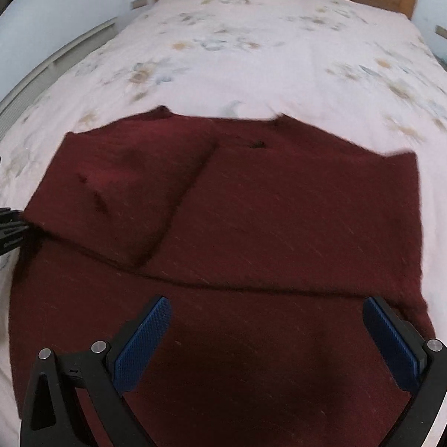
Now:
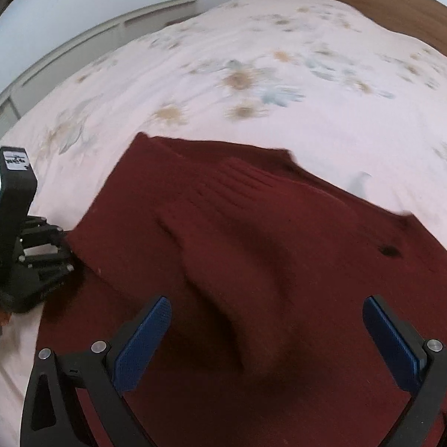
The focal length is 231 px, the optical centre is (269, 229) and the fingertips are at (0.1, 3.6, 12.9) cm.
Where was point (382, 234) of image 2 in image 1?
[251, 136]
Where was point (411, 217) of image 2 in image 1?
[284, 117]
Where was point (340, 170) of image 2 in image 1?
[214, 105]
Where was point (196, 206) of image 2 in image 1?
[99, 159]
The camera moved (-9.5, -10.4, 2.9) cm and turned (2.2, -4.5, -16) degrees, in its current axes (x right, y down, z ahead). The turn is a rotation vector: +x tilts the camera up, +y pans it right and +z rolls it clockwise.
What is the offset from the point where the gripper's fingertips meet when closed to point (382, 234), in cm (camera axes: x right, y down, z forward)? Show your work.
Match in image 1: (251, 136)
Lens distortion: too large to triangulate
Depth ≈ 22.7 cm
Right of the camera ≈ 12.1 cm
Down from the camera ≈ 0.5 cm
Offset = (right, down, depth) - fingertips = (12.1, 0.5, 22.7) - (0.1, 3.6, 12.9) = (12.0, -3.1, 9.8) cm
Between the fingers? no
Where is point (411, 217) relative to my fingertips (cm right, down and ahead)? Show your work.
Match in image 1: (284, 117)
Lens distortion: too large to triangulate
Depth ≈ 23.6 cm
Right of the camera ≈ 16.9 cm
Down from the camera ≈ -1.4 cm
Offset = (right, down, depth) - fingertips = (16.9, -1.4, 23.6) - (0.1, 3.6, 12.9) = (16.8, -5.0, 10.7) cm
Between the fingers? no
